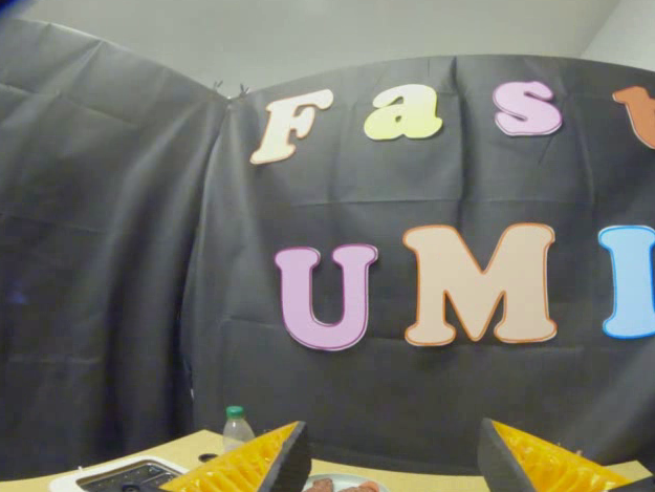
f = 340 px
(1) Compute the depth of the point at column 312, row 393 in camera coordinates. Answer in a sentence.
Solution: It's about 32.2 in away.
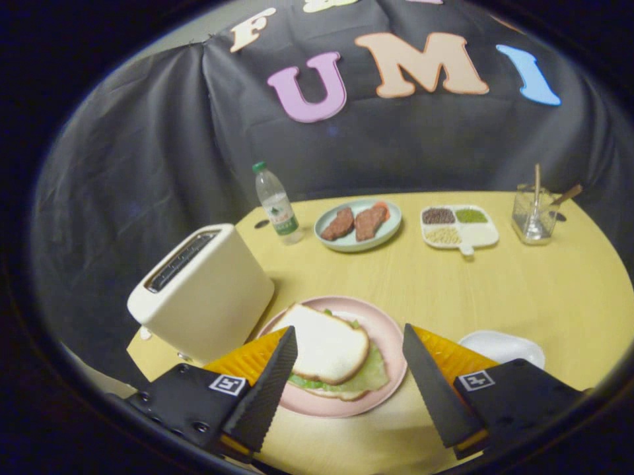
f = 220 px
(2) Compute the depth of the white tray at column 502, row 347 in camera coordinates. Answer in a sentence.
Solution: It's about 6.0 in away.
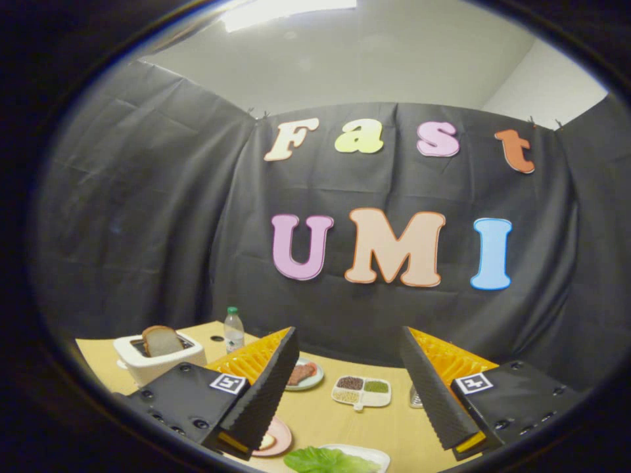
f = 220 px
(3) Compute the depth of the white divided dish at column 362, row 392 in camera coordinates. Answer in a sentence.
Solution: It's about 16.6 in away.
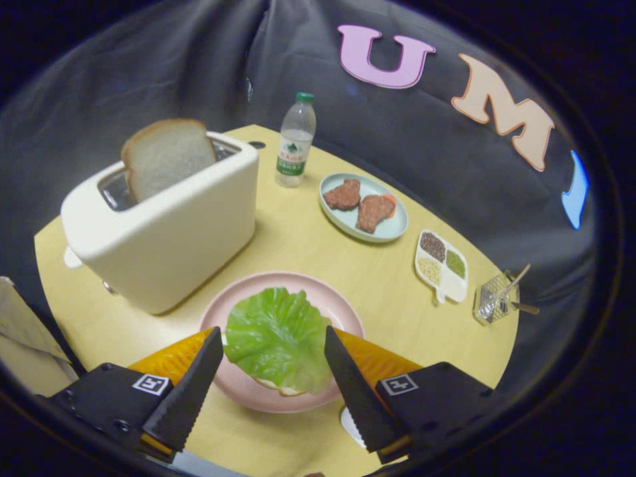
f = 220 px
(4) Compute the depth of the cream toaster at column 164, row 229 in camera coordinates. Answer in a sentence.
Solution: It's about 5.8 in away.
